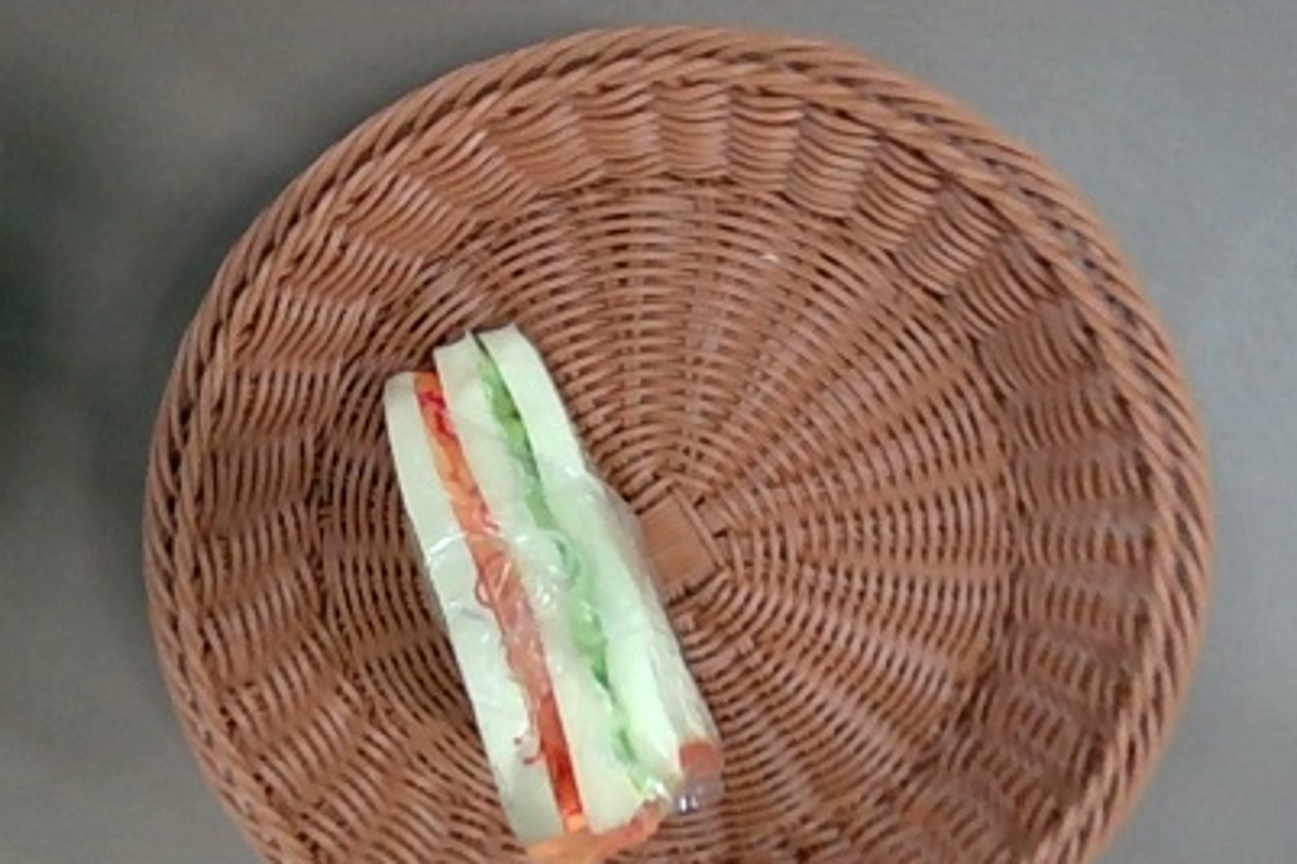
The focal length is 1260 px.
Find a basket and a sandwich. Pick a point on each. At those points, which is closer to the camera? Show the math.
Basket: at (942, 347), depth: about 36.7 cm
Sandwich: at (544, 616), depth: about 30.9 cm
Depths: 30.9 < 36.7
Answer: sandwich
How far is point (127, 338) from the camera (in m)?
0.398
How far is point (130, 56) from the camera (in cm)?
37.8
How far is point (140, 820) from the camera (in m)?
0.436
